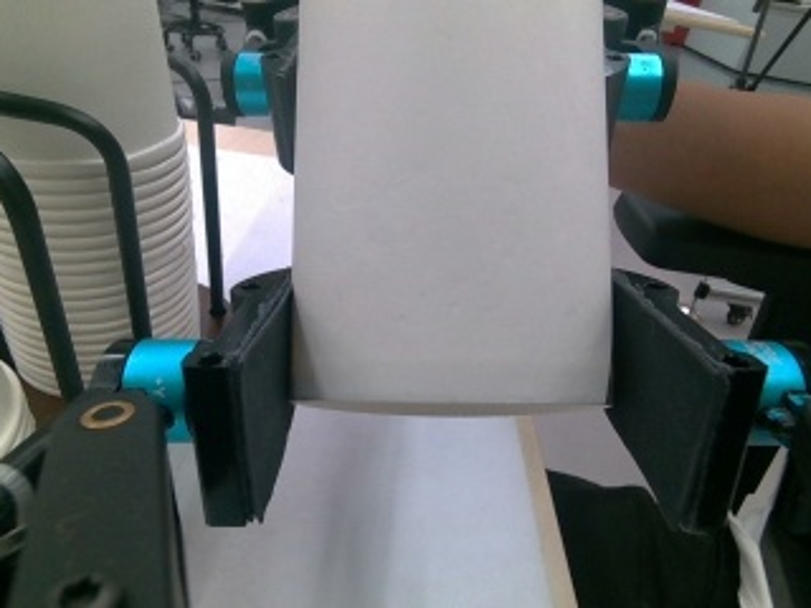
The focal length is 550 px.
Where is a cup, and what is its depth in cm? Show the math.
Position in the image: (444, 191)
Opposite edges: (295, 207), (609, 207)
Size in pixels = 609 − 295 = 314 px
True size ≈ 5.3 cm
Depth = focal length × true size ÷ size in pixels = 550 × 5.3 ÷ 314 = 9.3 cm
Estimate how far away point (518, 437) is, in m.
0.257
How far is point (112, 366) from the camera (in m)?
0.082
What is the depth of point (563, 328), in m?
0.090
